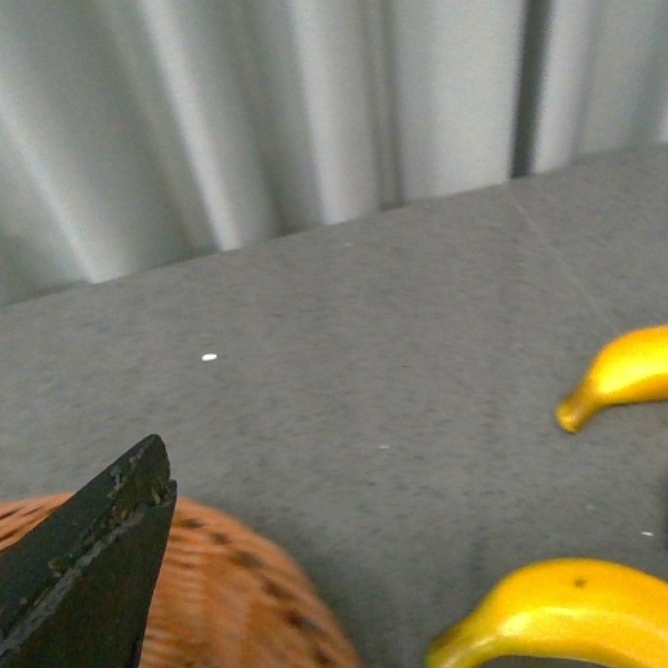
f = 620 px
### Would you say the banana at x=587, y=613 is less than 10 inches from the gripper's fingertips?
Yes

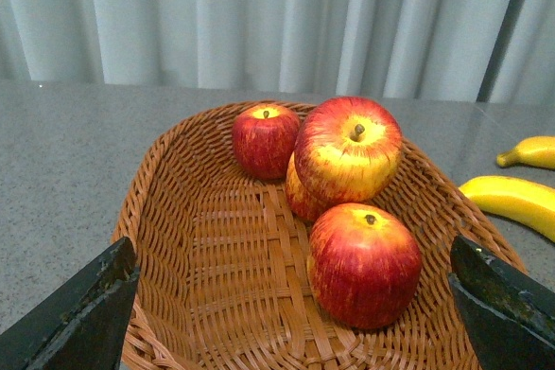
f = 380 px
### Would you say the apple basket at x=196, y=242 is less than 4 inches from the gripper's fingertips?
No

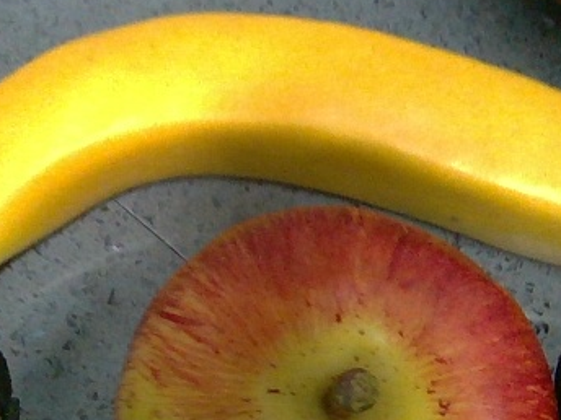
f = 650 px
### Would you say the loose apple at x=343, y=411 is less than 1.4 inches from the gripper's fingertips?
Yes

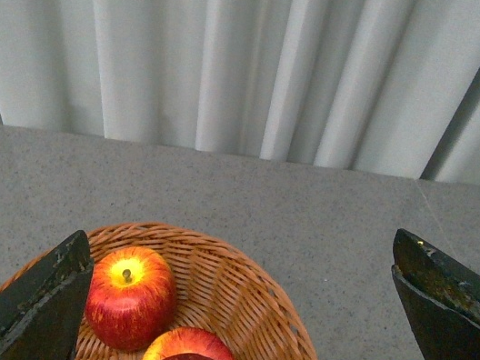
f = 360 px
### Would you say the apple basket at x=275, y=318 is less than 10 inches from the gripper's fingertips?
Yes

